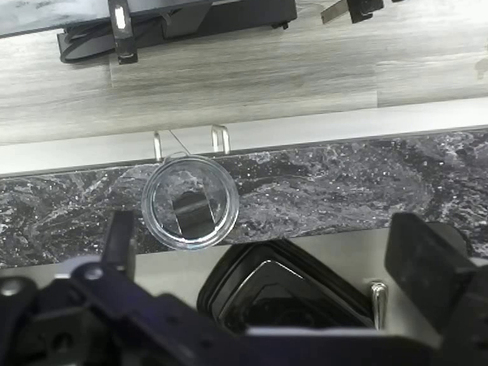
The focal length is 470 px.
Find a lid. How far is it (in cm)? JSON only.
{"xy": [191, 198], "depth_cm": 42.9}
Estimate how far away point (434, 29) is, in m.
1.294
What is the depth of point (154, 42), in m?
1.205
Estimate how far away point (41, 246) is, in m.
0.436
